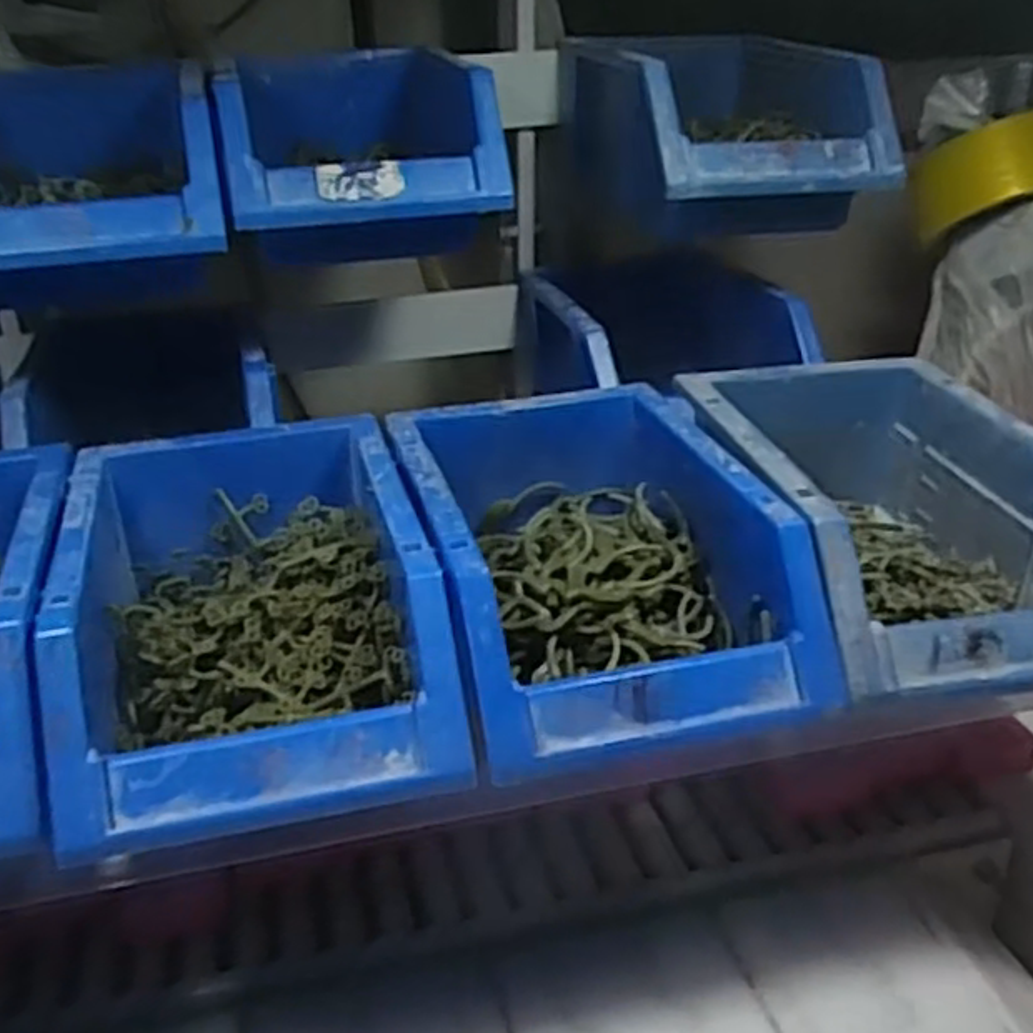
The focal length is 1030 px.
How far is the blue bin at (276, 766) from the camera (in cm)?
37.1
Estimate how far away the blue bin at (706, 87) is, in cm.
55.0
